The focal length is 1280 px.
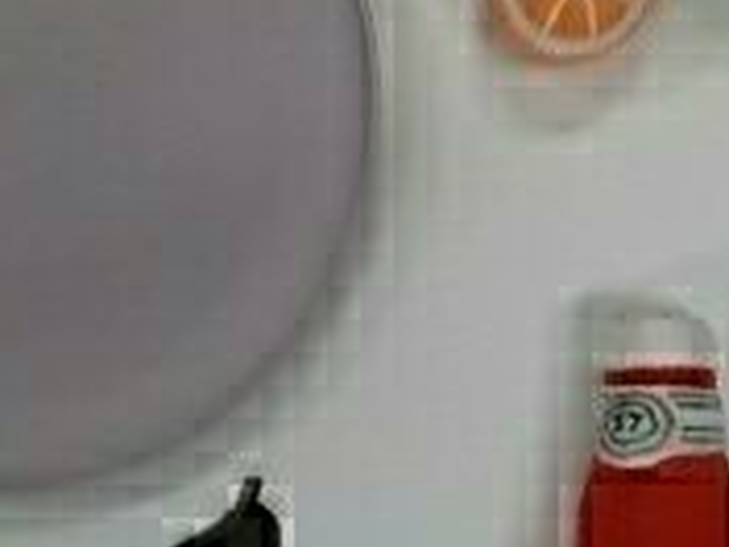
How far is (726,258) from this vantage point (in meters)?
0.407

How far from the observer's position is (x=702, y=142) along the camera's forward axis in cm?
40.2

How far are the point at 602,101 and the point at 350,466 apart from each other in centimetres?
13.8

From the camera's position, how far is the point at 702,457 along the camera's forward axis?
14.78 inches

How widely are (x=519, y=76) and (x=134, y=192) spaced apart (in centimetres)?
12.2

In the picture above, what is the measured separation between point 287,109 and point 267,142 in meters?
0.011

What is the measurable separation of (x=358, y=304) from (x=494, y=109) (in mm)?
73

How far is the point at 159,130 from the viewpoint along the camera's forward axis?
37.1 centimetres

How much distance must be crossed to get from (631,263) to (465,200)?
0.056 metres

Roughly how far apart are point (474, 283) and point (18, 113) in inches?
5.76

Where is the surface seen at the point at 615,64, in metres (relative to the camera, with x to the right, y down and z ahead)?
(0.077, -0.064, 0.396)

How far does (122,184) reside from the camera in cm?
37.1

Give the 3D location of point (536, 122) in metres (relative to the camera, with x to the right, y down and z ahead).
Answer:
(0.053, -0.046, 0.396)

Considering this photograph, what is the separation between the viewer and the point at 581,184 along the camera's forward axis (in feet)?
1.310

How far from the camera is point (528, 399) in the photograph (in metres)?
0.405

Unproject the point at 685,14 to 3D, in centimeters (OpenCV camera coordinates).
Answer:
(9.8, -7.9, 39.7)

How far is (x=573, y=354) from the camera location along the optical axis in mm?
405

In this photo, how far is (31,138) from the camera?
368 mm
